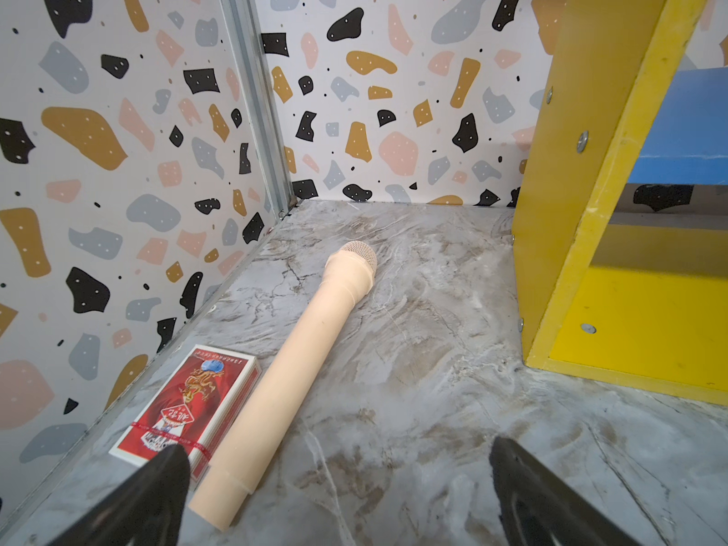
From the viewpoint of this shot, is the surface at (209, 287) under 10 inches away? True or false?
False
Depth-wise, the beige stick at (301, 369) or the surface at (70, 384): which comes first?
The beige stick at (301, 369)
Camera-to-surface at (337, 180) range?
About 20.2 inches
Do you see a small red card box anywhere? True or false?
True
